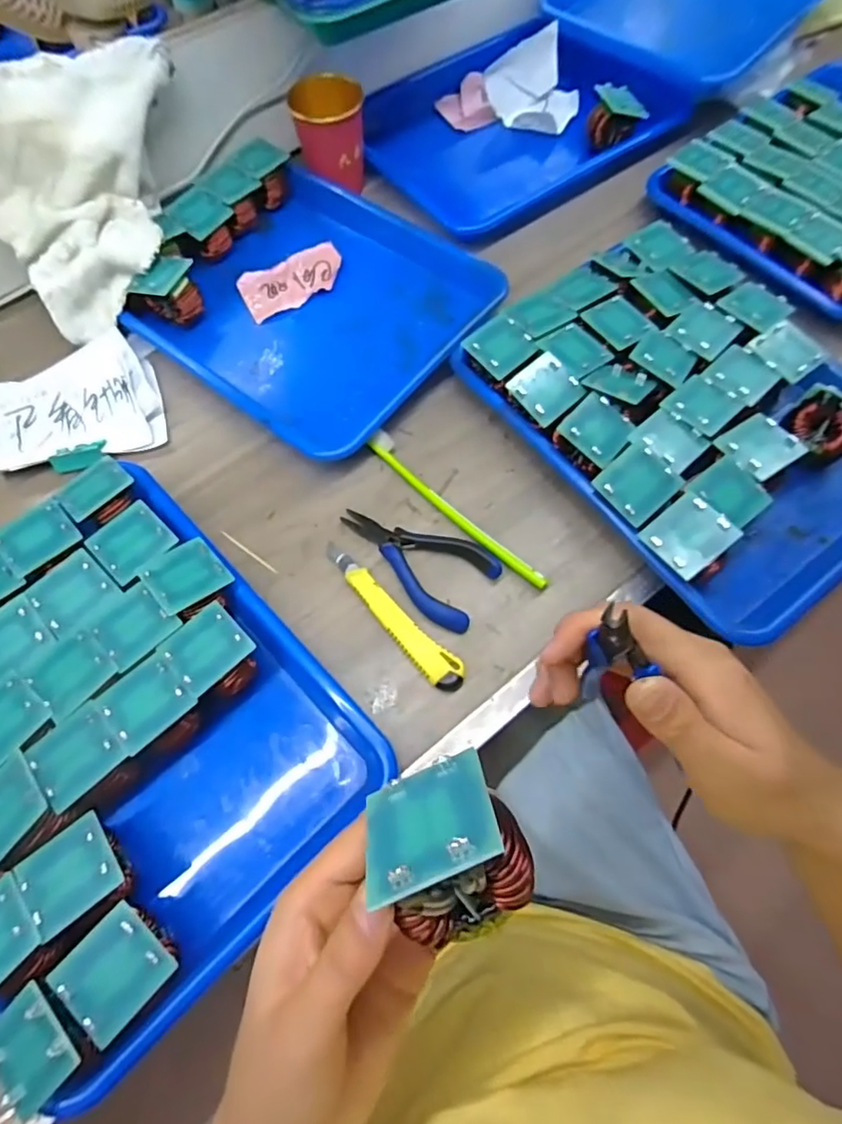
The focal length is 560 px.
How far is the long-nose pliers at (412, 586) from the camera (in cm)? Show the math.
Edges: (340, 520), (502, 573)
Real size parallel to the image plane ≈ 12.6 cm
Size in the image = √((502 − 340)² + (573 − 520)²) = 170 px
Depth = focal length × real size ÷ size in the image = 560 × 12.6 ÷ 170 = 41.5 cm
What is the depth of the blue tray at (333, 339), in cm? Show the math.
Edges: (121, 322), (506, 280)
Real size parallel to the image plane ≈ 35.5 cm
Size in the image = √((506 − 121)² + (322 − 280)²) = 387 px
Depth = focal length × real size ÷ size in the image = 560 × 35.5 ÷ 387 = 51.4 cm
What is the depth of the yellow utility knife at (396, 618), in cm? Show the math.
Edges: (327, 554), (462, 683)
Real size parallel to the image plane ≈ 13.3 cm
Size in the image = √((462 − 327)² + (683 − 554)²) = 187 px
Depth = focal length × real size ÷ size in the image = 560 × 13.3 ÷ 187 = 39.8 cm
